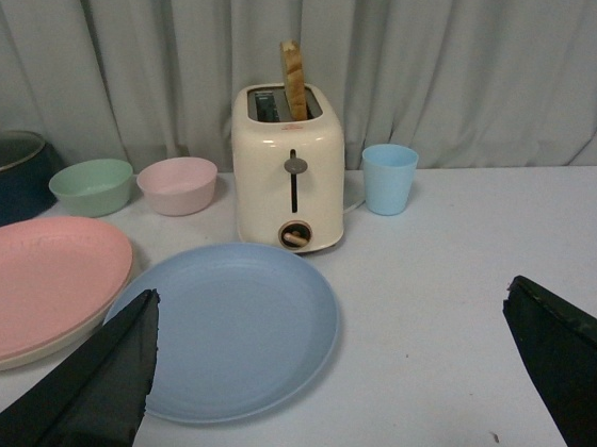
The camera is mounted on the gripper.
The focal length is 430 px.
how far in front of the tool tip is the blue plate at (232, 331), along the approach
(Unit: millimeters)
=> 222 millimeters forward.
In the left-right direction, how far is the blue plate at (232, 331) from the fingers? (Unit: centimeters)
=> 5.6 centimeters left, roughly.
